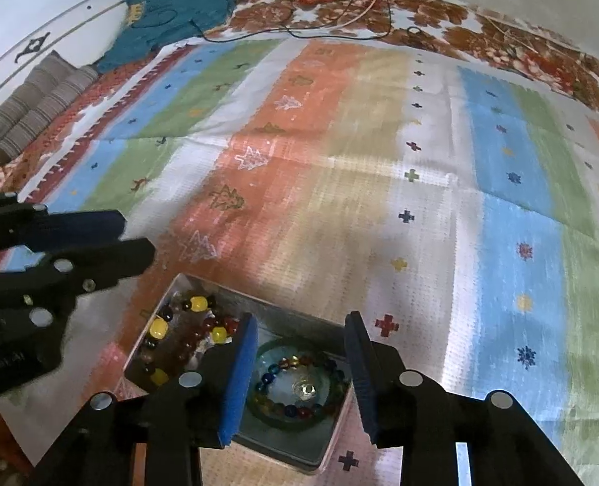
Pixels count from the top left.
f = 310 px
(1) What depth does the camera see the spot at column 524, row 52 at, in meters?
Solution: 0.507
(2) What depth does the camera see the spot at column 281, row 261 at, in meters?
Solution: 0.282
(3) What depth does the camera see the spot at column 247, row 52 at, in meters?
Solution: 0.552
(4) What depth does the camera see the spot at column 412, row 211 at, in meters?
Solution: 0.297
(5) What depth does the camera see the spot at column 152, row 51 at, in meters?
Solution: 0.648
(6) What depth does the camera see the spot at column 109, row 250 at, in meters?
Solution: 0.106
